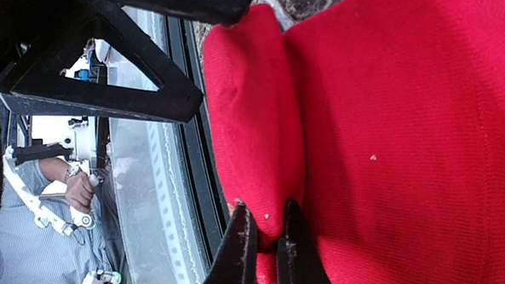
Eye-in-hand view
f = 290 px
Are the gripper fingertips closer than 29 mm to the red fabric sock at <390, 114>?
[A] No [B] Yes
[A] No
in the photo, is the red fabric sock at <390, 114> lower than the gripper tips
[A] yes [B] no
[B] no
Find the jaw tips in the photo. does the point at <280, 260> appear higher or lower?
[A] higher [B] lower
[B] lower
